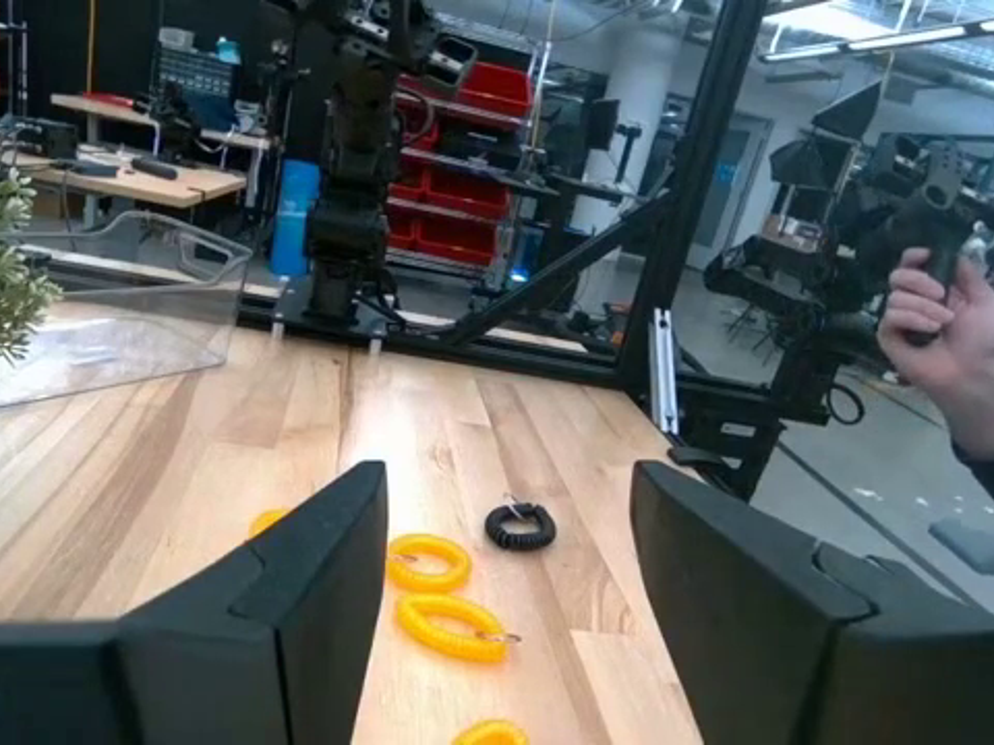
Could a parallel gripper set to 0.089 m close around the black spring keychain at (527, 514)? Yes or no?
yes
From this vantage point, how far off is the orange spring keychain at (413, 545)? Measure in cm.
The orange spring keychain at (413, 545) sits about 42.1 cm away.
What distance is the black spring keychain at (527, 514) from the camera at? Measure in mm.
It's about 480 mm away.
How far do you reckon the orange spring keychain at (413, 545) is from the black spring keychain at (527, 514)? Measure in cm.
About 9.8 cm apart.
